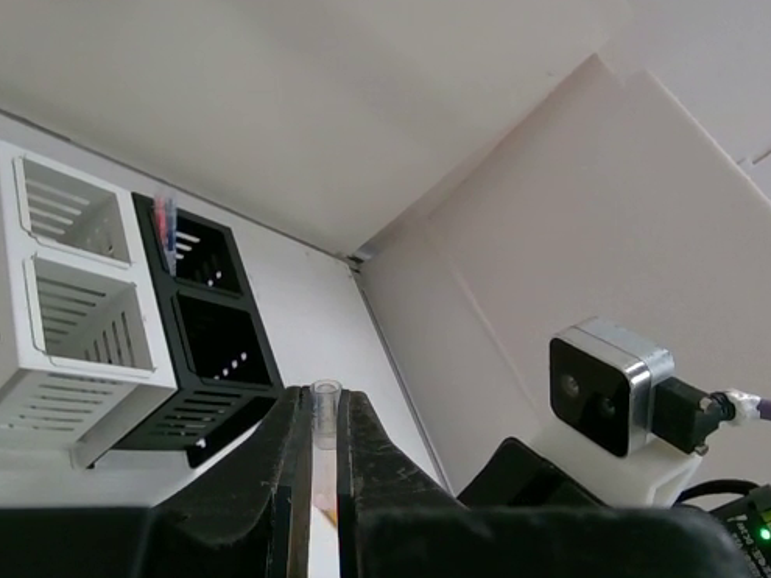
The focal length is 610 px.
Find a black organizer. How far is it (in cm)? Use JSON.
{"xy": [209, 391], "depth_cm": 45.0}
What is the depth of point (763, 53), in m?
1.030
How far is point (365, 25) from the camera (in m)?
0.709
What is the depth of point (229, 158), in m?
0.811
